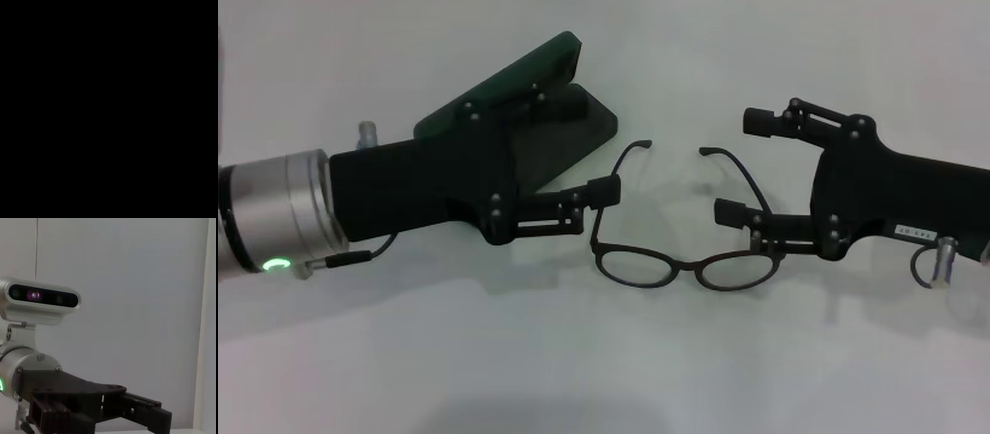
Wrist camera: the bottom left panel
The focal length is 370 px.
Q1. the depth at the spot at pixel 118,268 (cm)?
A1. 76.4 centimetres

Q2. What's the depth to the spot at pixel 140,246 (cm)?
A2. 77.5 centimetres

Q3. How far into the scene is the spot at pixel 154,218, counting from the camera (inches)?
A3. 30.7 inches

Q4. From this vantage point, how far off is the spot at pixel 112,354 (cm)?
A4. 77.5 centimetres

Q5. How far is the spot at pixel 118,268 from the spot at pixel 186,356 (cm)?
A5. 25.3 centimetres

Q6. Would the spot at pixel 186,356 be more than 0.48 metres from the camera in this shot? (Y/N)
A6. Y

